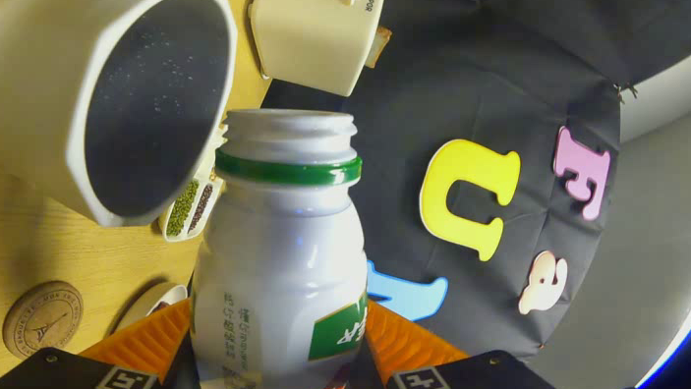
(1) Estimate the camera's range to the spot at (x=349, y=174).
Solution: 86 mm
(2) Estimate the camera's range to the white cup at (x=34, y=89).
Solution: 40 mm
(3) Estimate the camera's range to the spot at (x=271, y=298).
Solution: 79 mm
(4) Estimate the camera's range to the spot at (x=78, y=330).
Solution: 199 mm
